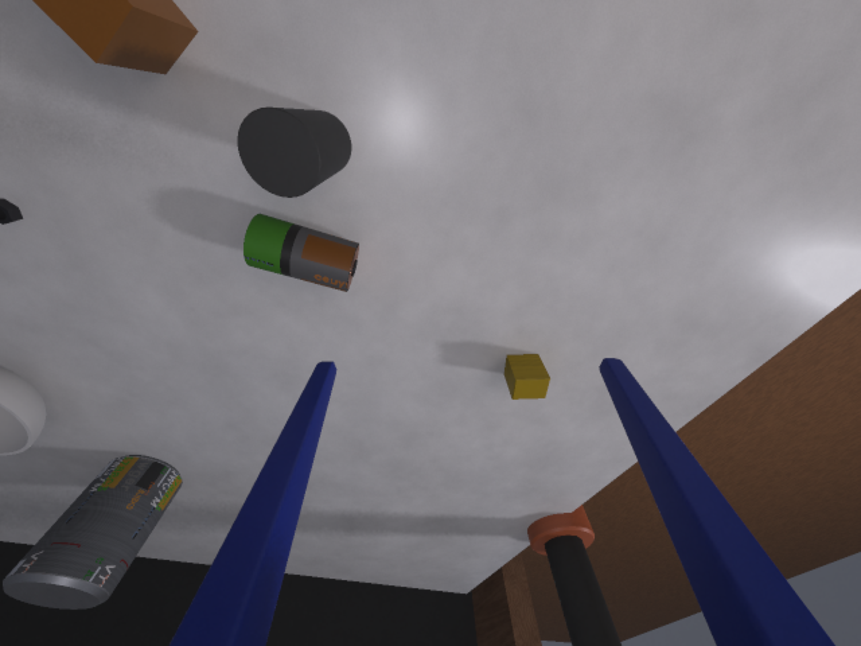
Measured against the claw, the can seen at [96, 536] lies left.
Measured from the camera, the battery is 18.2 centimetres away.
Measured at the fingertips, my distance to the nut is 29.2 centimetres.
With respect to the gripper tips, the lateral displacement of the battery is 9.2 centimetres to the left.
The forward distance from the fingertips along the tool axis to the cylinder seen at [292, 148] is 5.4 centimetres.
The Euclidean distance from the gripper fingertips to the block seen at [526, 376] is 13.7 centimetres.
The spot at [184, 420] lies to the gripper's left.
